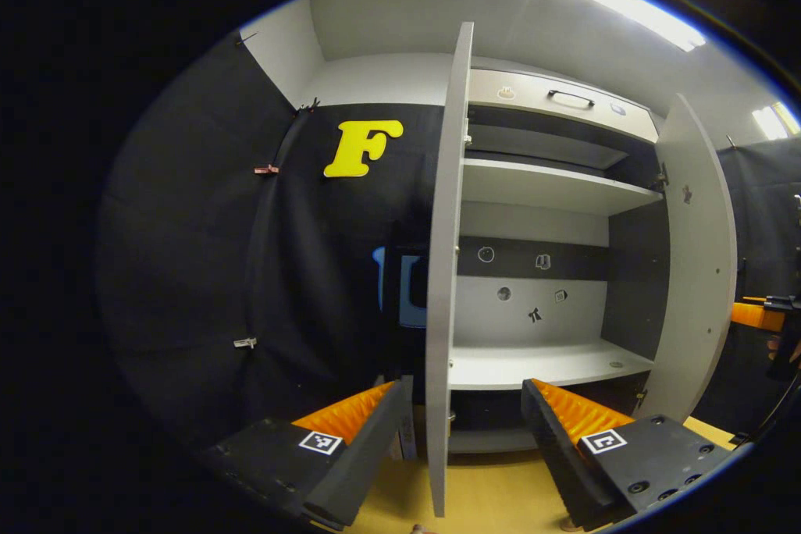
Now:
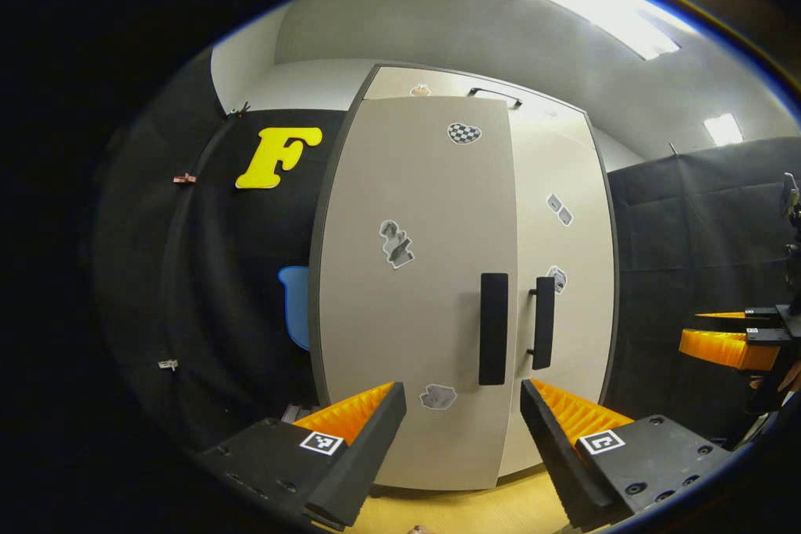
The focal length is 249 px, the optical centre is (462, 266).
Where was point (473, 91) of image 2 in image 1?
[551, 94]
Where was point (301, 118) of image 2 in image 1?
[377, 111]
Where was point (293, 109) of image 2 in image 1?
[365, 104]
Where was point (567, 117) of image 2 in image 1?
[634, 115]
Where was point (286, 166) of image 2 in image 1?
[372, 156]
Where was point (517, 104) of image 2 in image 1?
[590, 104]
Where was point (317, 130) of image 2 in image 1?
[397, 123]
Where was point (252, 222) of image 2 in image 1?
[343, 207]
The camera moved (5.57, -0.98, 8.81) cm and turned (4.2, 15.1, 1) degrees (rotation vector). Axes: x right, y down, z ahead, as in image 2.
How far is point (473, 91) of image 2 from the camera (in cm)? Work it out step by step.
Match in image 1: (551, 94)
Lens distortion: too large to triangulate
Depth ≈ 39.3 cm
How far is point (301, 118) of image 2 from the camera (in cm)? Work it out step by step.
Match in image 1: (377, 111)
Lens distortion: too large to triangulate
Depth ≈ 64.1 cm
